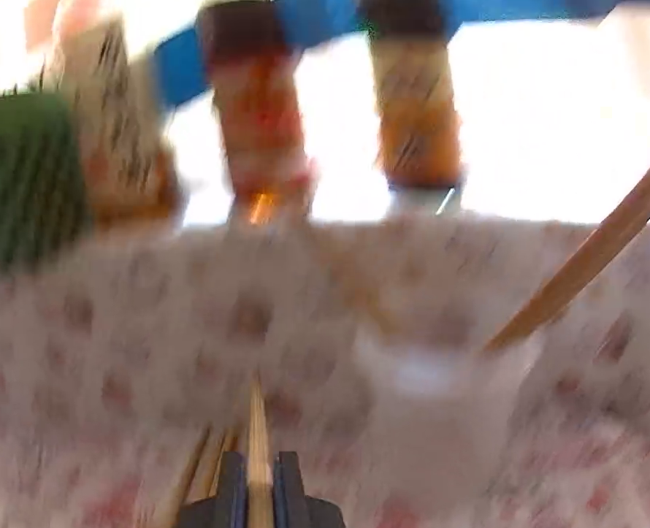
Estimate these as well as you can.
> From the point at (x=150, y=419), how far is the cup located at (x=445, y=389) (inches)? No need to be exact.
About 10 in.
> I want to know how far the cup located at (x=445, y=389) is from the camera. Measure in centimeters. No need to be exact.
About 19 cm.
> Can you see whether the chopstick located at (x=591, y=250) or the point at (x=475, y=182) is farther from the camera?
The point at (x=475, y=182).
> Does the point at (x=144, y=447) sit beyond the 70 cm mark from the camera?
No.
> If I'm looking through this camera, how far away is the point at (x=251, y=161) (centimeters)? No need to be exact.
About 28 cm.
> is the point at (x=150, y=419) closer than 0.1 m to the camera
No.
